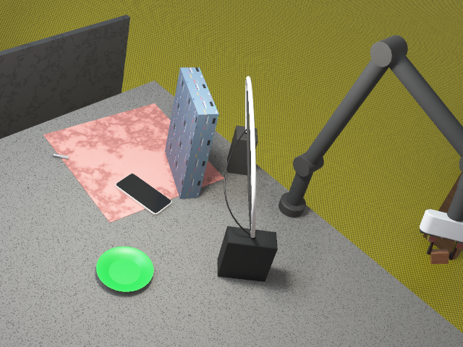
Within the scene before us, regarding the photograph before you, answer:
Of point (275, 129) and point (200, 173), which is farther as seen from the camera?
point (275, 129)

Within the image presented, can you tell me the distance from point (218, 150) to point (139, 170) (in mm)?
274

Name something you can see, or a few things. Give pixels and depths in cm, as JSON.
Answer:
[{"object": "box", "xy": [190, 131], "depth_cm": 177.1}, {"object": "block", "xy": [439, 256], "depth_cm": 161.9}]

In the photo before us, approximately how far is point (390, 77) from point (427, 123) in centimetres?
45.5

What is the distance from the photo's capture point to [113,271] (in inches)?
65.84

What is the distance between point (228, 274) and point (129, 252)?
260 mm

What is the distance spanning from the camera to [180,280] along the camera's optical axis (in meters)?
1.699

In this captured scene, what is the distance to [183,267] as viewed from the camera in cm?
173.1

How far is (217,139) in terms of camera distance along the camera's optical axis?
2.136m

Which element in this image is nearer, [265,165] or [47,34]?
[265,165]

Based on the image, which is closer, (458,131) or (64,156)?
(458,131)

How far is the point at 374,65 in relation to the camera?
1541mm

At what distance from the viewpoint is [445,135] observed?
1.518 m

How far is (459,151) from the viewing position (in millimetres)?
1518

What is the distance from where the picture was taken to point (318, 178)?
11.015 feet

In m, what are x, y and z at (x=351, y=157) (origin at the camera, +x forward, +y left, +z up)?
(3.537, -0.641, 0.087)

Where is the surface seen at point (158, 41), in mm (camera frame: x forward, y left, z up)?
(3963, 434, 787)

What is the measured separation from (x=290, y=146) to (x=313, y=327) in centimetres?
189.8
